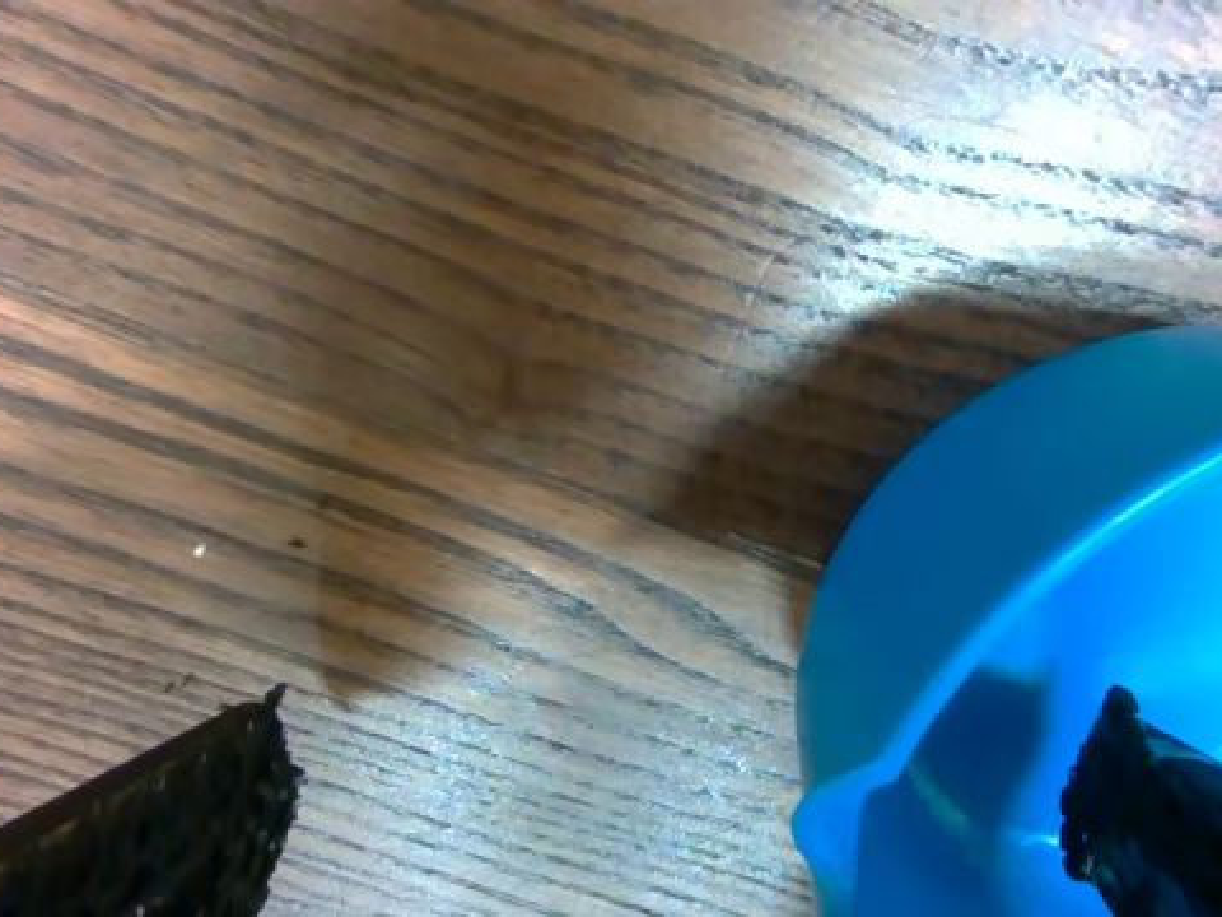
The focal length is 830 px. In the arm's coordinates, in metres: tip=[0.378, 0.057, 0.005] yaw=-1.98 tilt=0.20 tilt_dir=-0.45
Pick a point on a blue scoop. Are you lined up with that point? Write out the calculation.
Blue scoop: pixel (1195, 523)
Where the gripper would land: (689, 699)
Offset right in the picture ~ 0.059 m
Offset up in the picture ~ 0.025 m
Picture right, in the arm's axes = (cos(yaw), sin(yaw)) = (cos(-1.98), sin(-1.98)) = (-0.398, -0.917)
Picture up, in the arm's axes = (-sin(yaw), cos(yaw)) = (0.917, -0.398)
Move = offset right * picture right + offset up * picture up = 0.059 * (-0.398, -0.917) + 0.025 * (0.917, -0.398) = (-0.001, -0.064) m
Target = tip + move = (0.378, 0.057) + (-0.001, -0.064) = (0.377, -0.007) m
Length of the move = sqrt((-0.001)**2 + (-0.064)**2) = 0.064 m
Lined up (within 0.02 m)? 0.064 >= 0.02, so no
